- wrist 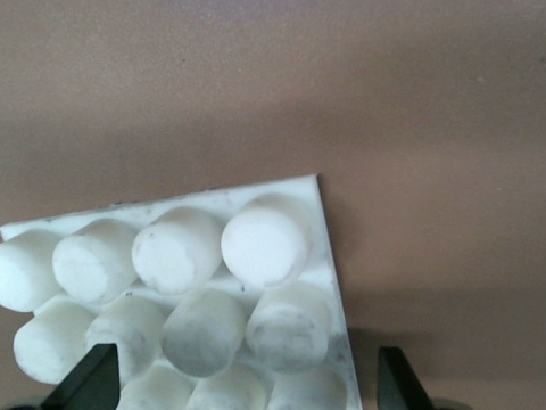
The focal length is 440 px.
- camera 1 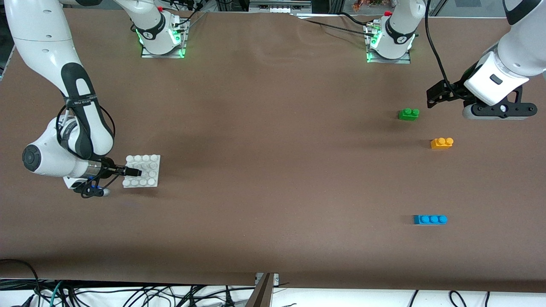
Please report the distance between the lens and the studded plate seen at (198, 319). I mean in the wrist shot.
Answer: About 15.2 centimeters.
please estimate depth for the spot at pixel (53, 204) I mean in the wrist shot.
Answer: About 17.2 centimeters.
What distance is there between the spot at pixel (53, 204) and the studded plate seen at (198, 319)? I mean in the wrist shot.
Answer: About 7.4 centimeters.
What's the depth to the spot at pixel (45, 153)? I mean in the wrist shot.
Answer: About 16.5 centimeters.
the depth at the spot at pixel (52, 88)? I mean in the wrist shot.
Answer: About 15.5 centimeters.
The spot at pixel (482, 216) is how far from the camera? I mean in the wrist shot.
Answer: About 13.6 centimeters.
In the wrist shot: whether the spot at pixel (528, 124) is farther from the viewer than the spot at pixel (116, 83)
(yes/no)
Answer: No.
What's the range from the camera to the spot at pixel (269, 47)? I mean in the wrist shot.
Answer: About 13.4 centimeters.
